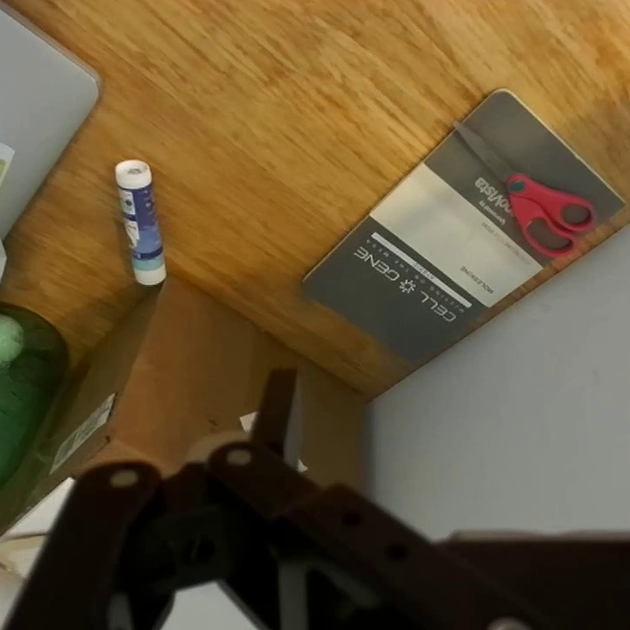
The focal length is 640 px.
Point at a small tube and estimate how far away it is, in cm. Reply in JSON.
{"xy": [143, 222], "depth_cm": 44.2}
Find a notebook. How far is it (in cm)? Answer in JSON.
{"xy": [392, 289], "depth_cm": 50.2}
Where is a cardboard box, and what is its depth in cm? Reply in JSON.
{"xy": [199, 377], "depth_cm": 44.5}
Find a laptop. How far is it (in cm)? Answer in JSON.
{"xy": [43, 70], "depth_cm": 38.5}
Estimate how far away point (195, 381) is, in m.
0.44
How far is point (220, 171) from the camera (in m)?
0.44
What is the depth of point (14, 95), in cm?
39.4
